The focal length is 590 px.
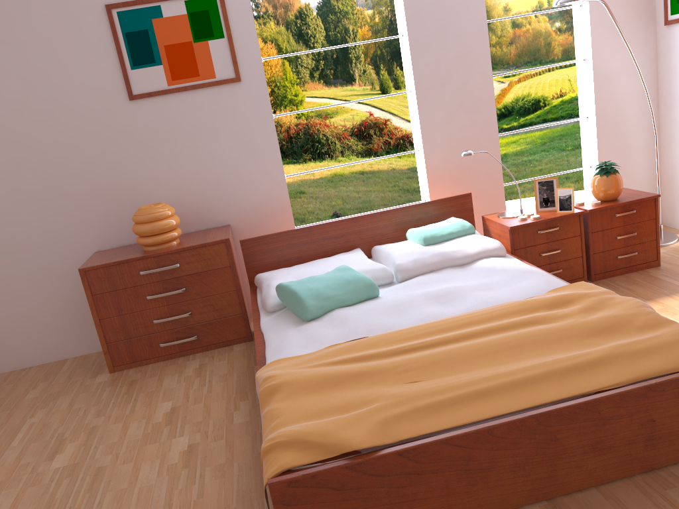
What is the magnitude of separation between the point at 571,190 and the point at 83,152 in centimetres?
276

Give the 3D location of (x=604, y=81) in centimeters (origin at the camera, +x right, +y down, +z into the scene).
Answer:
(173, -113, 383)

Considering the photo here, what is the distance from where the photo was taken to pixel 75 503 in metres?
2.16

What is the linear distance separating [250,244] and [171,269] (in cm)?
47

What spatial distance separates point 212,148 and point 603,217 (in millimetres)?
2282

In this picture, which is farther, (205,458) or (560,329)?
(205,458)

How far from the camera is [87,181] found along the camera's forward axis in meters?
3.43

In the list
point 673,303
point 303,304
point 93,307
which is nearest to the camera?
point 303,304

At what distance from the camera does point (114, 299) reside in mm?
3205

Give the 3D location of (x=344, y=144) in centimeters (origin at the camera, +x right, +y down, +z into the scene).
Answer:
(5, -108, 573)

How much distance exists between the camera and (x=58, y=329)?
3588 mm

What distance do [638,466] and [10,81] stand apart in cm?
347

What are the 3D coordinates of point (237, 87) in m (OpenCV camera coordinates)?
(-0.60, -0.98, 3.45)

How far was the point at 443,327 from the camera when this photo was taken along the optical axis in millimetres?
2258

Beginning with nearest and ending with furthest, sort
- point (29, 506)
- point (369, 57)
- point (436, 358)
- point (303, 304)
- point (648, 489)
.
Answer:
point (648, 489) < point (436, 358) < point (29, 506) < point (303, 304) < point (369, 57)

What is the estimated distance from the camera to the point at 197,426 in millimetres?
2551

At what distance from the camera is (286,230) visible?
3440mm

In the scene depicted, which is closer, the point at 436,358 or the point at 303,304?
the point at 436,358

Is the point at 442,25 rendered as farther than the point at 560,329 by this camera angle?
Yes

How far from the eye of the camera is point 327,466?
5.29ft

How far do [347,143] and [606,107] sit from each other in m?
2.50

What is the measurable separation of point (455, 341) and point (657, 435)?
0.69 metres

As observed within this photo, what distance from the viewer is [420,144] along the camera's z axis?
3754 mm
